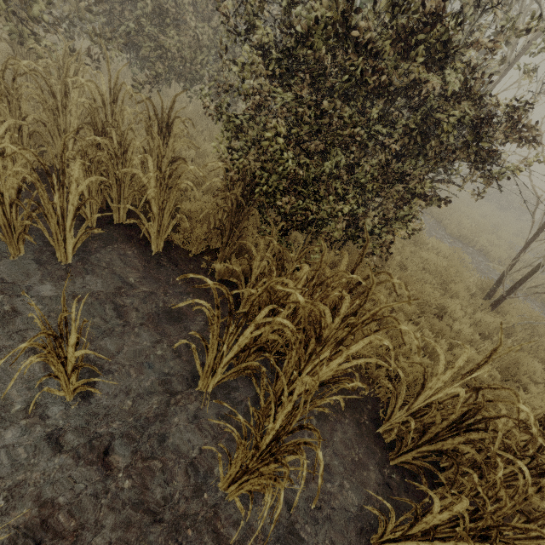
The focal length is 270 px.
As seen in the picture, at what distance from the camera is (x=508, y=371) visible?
17.4 ft

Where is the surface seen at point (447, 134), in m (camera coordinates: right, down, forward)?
(1.96, -1.55, 3.05)

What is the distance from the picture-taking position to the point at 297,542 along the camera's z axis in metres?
2.31

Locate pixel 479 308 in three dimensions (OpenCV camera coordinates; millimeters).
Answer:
(4751, 833, 6270)

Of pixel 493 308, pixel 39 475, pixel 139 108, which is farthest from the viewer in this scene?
pixel 139 108

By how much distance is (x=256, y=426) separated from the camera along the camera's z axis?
2502 mm

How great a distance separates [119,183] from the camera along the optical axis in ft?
12.9

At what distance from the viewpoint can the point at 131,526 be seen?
2.04 m

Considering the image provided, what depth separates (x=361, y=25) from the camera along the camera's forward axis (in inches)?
85.0

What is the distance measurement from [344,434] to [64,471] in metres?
2.69

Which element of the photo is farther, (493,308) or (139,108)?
(139,108)

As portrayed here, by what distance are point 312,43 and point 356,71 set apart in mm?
451

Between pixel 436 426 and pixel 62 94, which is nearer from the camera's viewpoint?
pixel 436 426

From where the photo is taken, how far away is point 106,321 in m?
3.12

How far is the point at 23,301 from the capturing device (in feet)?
9.64

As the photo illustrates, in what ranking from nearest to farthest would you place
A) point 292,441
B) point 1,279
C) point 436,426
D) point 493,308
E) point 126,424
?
point 292,441, point 126,424, point 436,426, point 1,279, point 493,308

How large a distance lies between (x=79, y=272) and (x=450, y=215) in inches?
630

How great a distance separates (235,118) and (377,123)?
1.87 metres

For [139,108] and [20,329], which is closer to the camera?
[20,329]

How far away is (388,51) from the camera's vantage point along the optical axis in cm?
272

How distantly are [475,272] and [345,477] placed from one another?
8509 mm

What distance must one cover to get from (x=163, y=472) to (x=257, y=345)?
1.33 m

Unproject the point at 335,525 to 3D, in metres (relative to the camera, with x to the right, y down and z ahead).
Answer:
(0.58, 2.32, 2.50)
